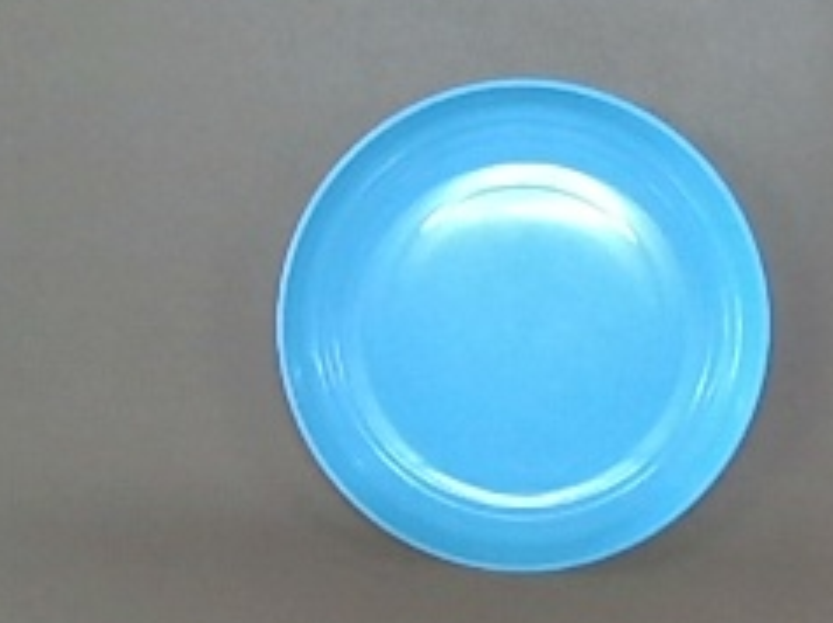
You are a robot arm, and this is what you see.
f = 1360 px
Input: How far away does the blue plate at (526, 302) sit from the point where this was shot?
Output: ~22.1 inches.
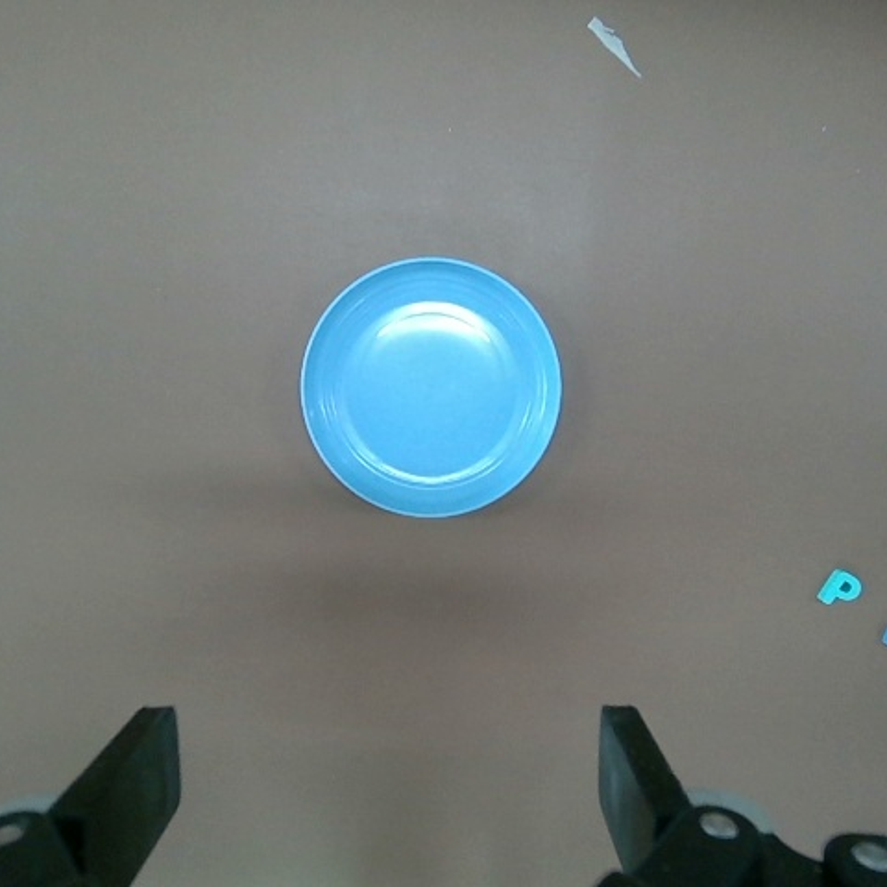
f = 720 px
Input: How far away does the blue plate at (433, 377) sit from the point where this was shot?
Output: ~22.1 inches.
